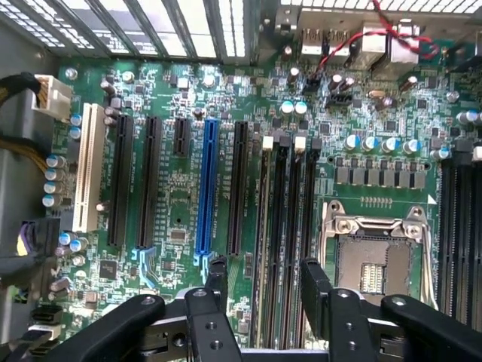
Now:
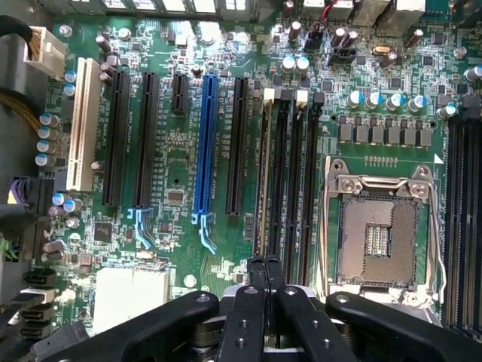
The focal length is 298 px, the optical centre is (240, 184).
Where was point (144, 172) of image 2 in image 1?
[148, 212]
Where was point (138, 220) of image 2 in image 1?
[142, 261]
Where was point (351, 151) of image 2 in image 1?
[347, 192]
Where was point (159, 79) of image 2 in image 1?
[161, 121]
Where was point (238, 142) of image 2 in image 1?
[238, 184]
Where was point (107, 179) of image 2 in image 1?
[112, 219]
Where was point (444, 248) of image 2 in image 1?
[437, 286]
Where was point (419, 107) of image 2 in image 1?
[413, 151]
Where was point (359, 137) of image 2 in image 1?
[355, 179]
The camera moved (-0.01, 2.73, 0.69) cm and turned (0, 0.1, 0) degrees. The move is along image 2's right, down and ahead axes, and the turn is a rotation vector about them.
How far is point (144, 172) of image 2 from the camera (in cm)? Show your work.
Match in image 1: (148, 212)
Lens distortion: small
Without the rotation = (148, 212) rotated by (0, -0.1, 0) degrees = (147, 212)
Disparity in y = 212 - 172 = 40 px
Pixels from centre = 212 - 184 = 28 px
Depth = (focal length * move down - pixels from centre * move ahead) / disparity = (298 * 2.73 - 28 * 0.69) / 40 = (813.54 - 19.32) / 40 = 794.22 / 40 = 19.9 cm
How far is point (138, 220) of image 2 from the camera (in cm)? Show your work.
Match in image 1: (142, 261)
Lens distortion: small
Without the rotation = (142, 261) rotated by (0, -0.1, 0) degrees = (141, 261)
Disparity in y = 261 - 220 = 41 px
Pixels from centre = 261 - 184 = 77 px
Depth = (focal length * move down - pixels from centre * move ahead) / disparity = (298 * 2.73 - 77 * 0.69) / 41 = (813.54 - 53.13) / 41 = 760.41 / 41 = 18.5 cm
